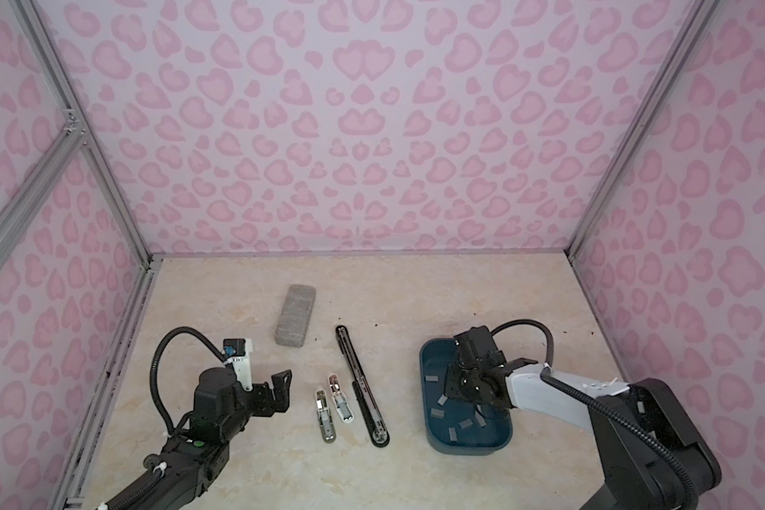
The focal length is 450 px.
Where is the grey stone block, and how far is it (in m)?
(292, 324), 1.050 m
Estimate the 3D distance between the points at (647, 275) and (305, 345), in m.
0.79
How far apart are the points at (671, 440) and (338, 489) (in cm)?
54.5
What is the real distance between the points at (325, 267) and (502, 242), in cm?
49.9
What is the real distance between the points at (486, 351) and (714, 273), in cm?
46.6
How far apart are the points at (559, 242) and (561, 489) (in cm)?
68.7
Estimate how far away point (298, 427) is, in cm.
92.1
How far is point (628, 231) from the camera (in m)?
1.06
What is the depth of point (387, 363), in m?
1.02
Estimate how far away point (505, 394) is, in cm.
68.8
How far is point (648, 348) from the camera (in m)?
1.00
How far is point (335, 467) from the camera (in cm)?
87.0
